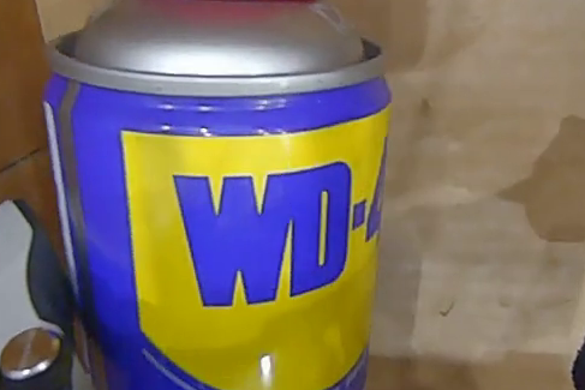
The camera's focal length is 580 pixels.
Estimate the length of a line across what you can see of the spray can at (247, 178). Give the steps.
Real size: about 5.3 cm
Edge pixels: (54, 165), (382, 188)
Size in pixels = sqrt((382 - 54)^2 + (188 - 165)^2) = 329 px
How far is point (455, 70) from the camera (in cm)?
13.4
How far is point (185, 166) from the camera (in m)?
0.084
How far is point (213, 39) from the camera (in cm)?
8.2
